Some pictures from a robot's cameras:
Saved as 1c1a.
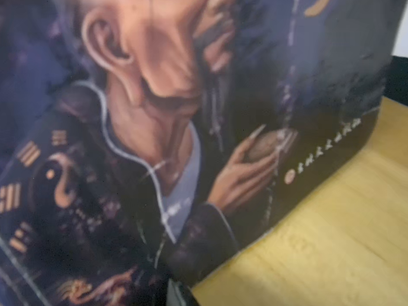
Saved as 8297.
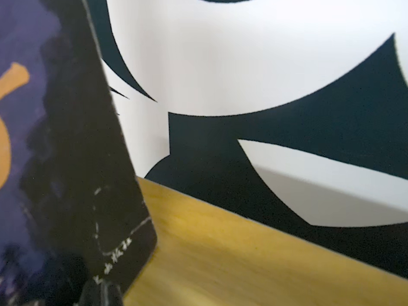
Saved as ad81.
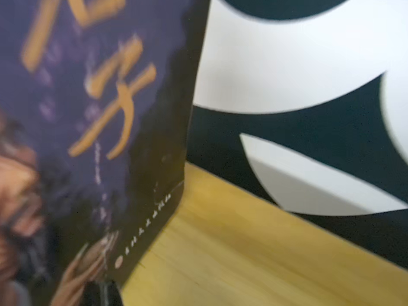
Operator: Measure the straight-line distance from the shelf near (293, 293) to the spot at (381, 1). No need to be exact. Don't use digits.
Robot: fifteen centimetres
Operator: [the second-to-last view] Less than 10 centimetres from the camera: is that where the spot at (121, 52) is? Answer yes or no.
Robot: no
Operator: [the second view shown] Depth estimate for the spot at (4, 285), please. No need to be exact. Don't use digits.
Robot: six centimetres
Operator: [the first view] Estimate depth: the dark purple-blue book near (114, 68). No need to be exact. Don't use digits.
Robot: five centimetres
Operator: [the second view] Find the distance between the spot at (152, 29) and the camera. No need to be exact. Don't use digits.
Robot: twenty centimetres
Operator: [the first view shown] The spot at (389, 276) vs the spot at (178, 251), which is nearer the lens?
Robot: the spot at (178, 251)
